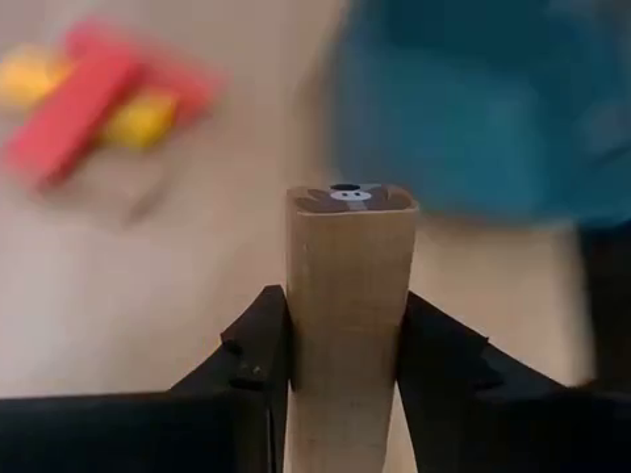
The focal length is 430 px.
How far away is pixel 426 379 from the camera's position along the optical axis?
0.225 ft

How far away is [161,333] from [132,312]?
18 millimetres

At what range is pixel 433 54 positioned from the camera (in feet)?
1.03

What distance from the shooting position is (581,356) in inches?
13.03

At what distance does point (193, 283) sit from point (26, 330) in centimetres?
7.9

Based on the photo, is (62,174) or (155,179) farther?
(155,179)

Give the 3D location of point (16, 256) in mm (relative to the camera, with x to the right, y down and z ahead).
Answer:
(-140, 10, 193)

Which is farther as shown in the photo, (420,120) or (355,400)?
(420,120)

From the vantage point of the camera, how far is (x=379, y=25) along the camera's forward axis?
0.941 ft

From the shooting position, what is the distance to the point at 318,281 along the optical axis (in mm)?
83

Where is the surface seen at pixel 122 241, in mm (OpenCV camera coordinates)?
(-99, 2, 215)

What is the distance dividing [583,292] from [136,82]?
1.176ft

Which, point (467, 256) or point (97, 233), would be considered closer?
point (97, 233)

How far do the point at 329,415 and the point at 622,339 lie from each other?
1.168 feet

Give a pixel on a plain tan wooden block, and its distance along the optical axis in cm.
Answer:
(350, 315), 8.6 cm

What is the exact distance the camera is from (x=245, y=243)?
0.24m

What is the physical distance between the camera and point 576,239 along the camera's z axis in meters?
0.36

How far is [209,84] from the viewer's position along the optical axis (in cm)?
25.8
